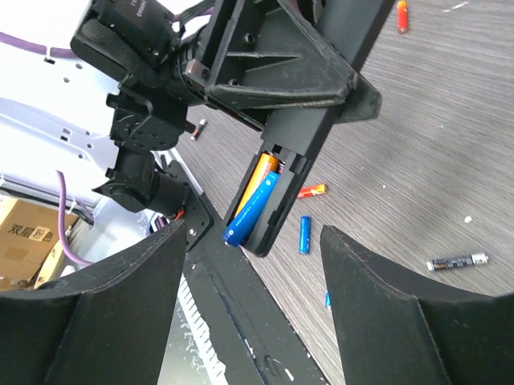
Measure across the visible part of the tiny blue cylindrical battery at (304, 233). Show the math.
True size ≈ 4.2 cm
Opposite edges: (304, 253), (305, 216)
Size in pixels = √((305 - 304)² + (253 - 216)²) = 37 px
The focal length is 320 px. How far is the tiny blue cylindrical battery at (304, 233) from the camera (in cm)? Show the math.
Distance = focal length × true size / size in pixels = 320 × 4.2 / 37 = 36.3 cm
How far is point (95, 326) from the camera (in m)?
0.067
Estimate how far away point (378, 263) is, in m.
0.096
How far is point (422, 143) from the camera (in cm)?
30.8
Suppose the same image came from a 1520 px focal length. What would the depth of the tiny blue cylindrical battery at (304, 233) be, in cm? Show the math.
Distance = focal length × true size / size in pixels = 1520 × 4.2 / 37 = 172.5 cm
